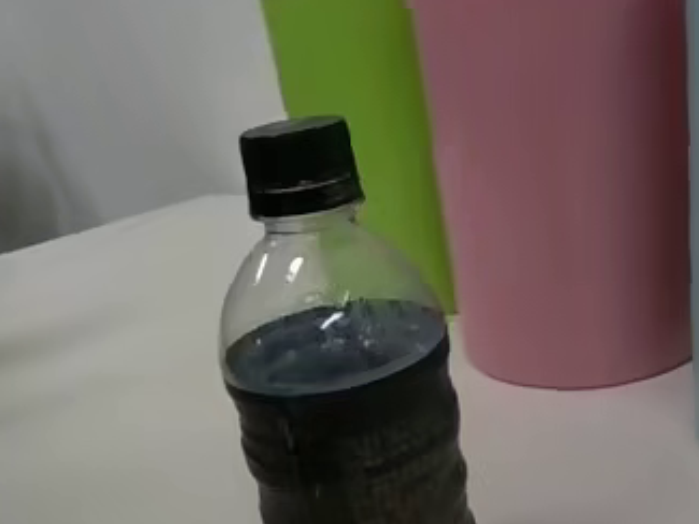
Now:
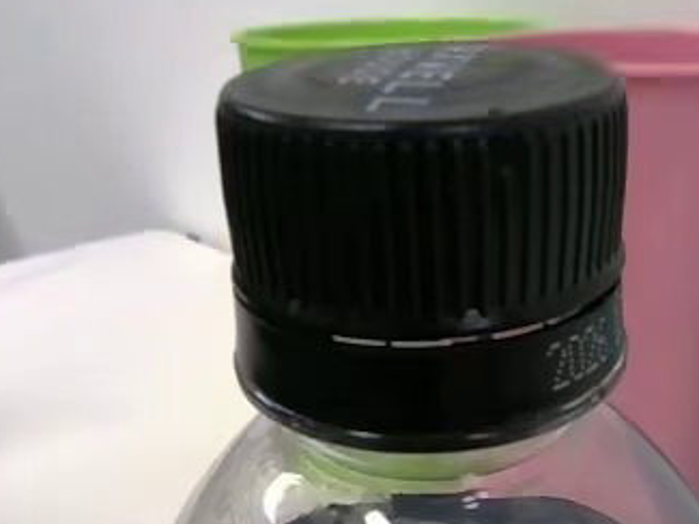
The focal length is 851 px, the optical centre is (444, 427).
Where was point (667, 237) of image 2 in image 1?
[559, 73]
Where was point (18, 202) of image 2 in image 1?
[102, 194]
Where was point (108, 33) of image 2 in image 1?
[167, 25]
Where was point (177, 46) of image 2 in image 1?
[224, 26]
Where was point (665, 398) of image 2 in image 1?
[580, 205]
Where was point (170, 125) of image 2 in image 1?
[224, 98]
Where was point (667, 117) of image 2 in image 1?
out of view
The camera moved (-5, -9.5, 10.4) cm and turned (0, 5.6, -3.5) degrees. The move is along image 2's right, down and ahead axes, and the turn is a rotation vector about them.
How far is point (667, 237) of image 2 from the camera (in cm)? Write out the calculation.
Match in image 1: (559, 73)
Lens distortion: small
With the camera's turn undone = (559, 73) rotated by (0, -5.6, 3.5) degrees = (496, 81)
Shift in x = 496 - 667 = -171 px
Pixels from centre = 496 - 444 = 52 px
Depth = (focal length · move right - pixels from centre · move ahead) / shift = (851 · (-5) - 52 · 10.4) / (-171) = (-4255 - 540.8) / (-171) = -4795.8 / (-171) = 28.0 cm
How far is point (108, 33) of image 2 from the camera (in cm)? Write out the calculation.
Match in image 1: (167, 25)
Lens distortion: too large to triangulate
Depth by eye ≈ 84.4 cm
